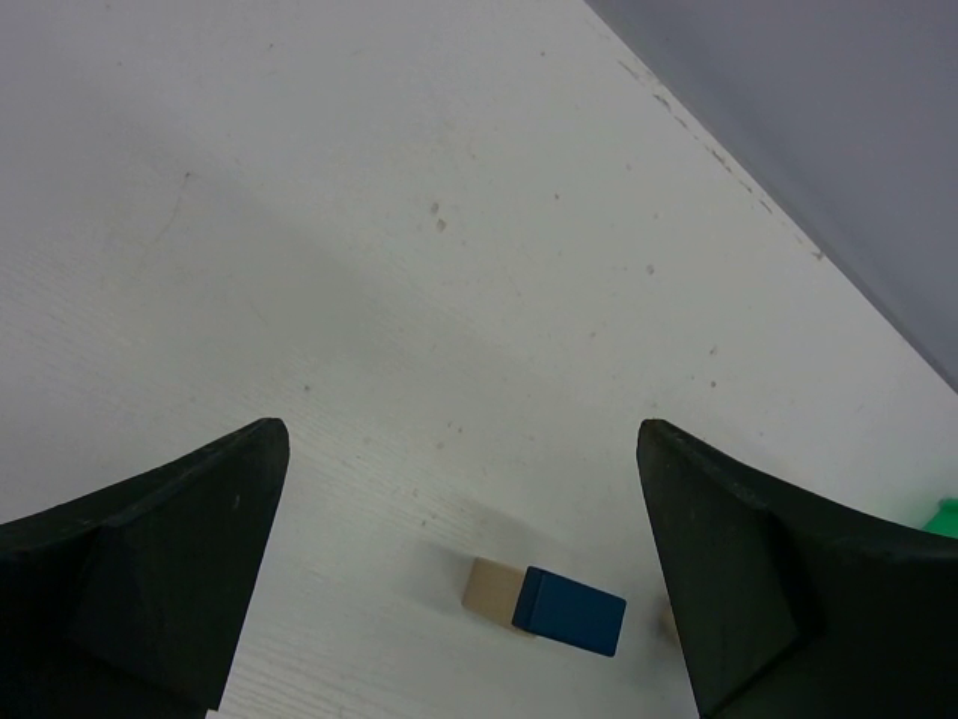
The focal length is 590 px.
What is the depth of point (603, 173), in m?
0.447
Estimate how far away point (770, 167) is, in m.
0.551
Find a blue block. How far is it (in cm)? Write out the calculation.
Pixel: (571, 613)
Edge pixels: (561, 641), (580, 584)
Span in the image = sqrt((580 - 561)^2 + (641 - 584)^2) = 60 px
Actual span: about 3.0 cm
Distance = focal length * actual span / span in the image = 590 * 3.0 / 60 = 29.5 cm
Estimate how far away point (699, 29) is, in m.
0.470
